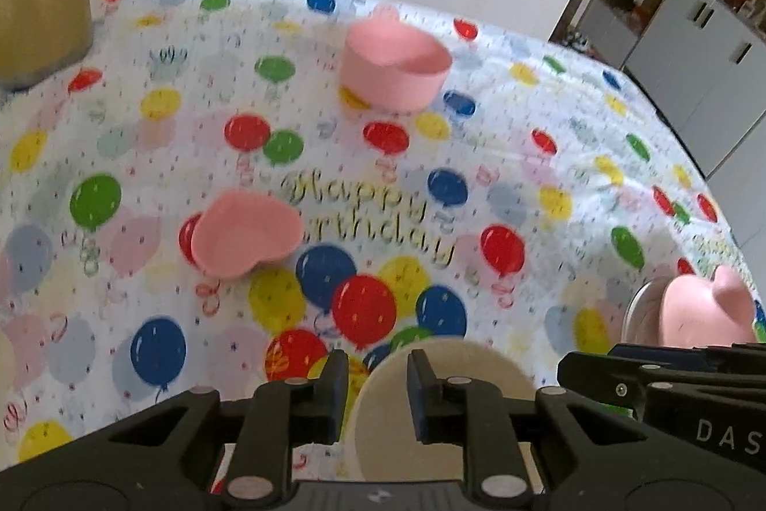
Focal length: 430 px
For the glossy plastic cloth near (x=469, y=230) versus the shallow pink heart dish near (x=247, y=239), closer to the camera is the shallow pink heart dish.
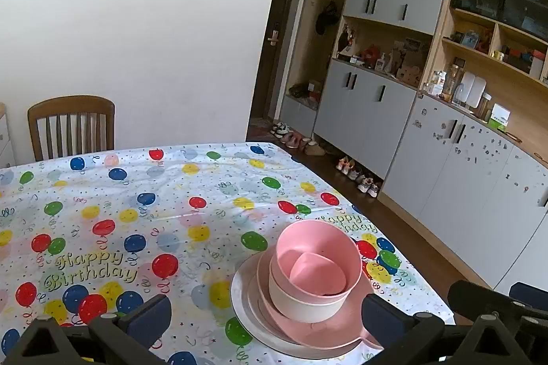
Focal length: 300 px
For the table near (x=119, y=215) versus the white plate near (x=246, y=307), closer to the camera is the white plate.
